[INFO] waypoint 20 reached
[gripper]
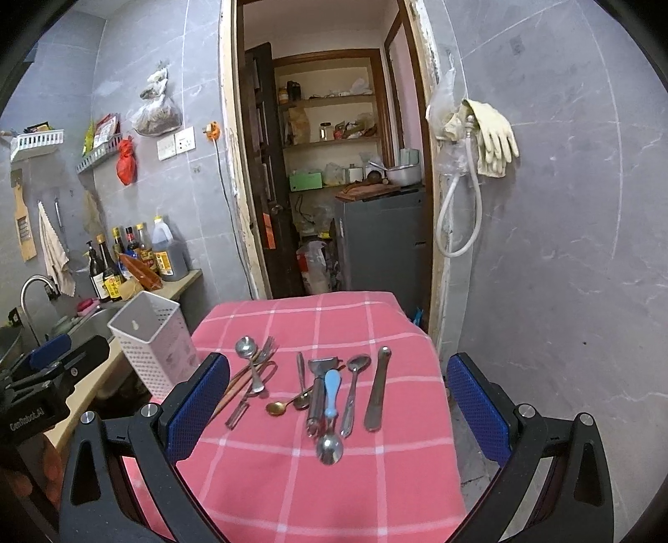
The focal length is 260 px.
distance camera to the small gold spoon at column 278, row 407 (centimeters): 33.6
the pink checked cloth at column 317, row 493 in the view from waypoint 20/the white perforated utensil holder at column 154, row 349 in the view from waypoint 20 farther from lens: white perforated utensil holder
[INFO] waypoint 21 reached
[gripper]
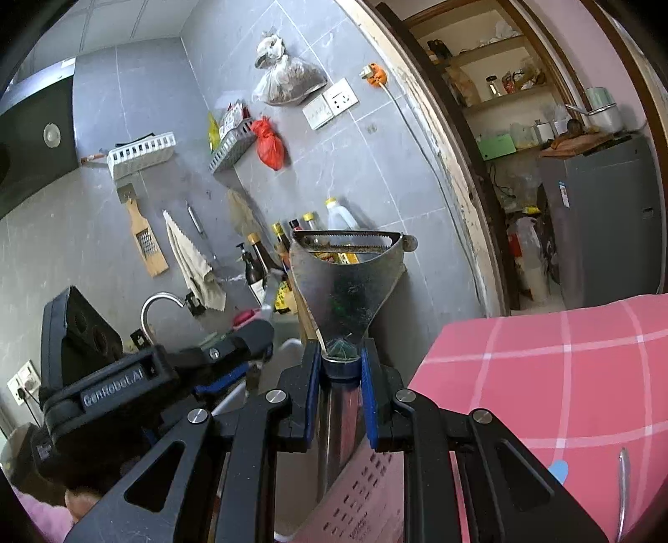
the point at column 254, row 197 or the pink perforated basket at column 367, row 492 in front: pink perforated basket at column 367, row 492
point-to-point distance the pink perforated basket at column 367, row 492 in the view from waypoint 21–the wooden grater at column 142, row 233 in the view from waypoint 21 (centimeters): 91.2
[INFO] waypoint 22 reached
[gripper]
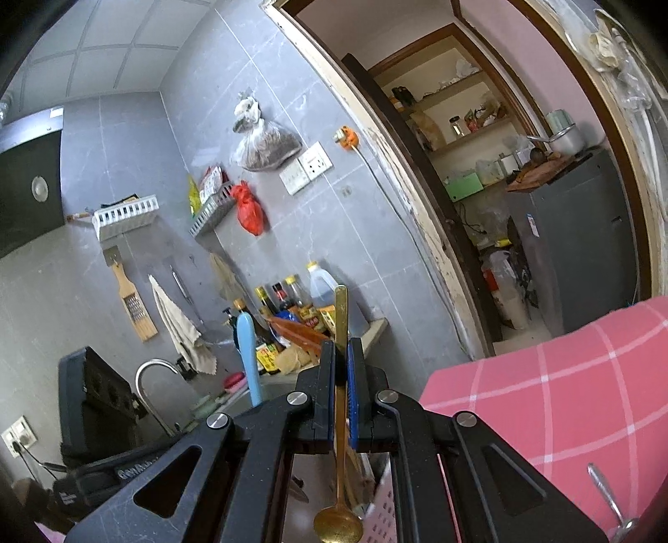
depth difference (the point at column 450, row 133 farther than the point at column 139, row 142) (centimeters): 73.6
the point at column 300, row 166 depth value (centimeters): 69.8
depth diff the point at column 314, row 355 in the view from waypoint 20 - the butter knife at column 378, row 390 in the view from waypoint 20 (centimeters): 10.5
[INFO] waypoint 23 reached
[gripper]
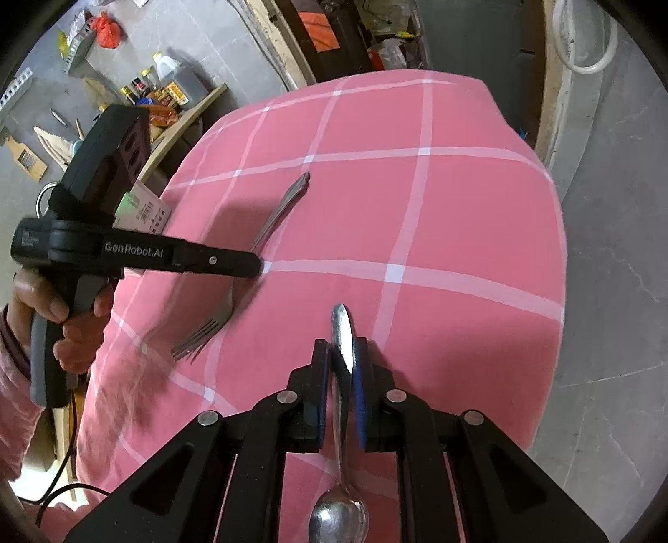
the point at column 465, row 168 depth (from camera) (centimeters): 15.2
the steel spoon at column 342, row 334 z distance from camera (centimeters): 13.1
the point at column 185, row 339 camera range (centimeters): 19.0
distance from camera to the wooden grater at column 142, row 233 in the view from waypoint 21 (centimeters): 67.0
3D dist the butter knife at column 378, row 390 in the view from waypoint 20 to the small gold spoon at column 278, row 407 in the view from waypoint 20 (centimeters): 14.6
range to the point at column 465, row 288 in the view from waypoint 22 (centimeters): 65.4
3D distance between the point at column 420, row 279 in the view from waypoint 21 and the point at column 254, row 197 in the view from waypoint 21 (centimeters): 70.5
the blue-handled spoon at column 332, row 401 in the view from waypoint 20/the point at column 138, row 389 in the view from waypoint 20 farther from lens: point at column 138, row 389 in the view from waypoint 20
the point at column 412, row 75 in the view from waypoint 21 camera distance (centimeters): 44.9
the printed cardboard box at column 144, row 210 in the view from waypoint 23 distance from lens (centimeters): 26.1
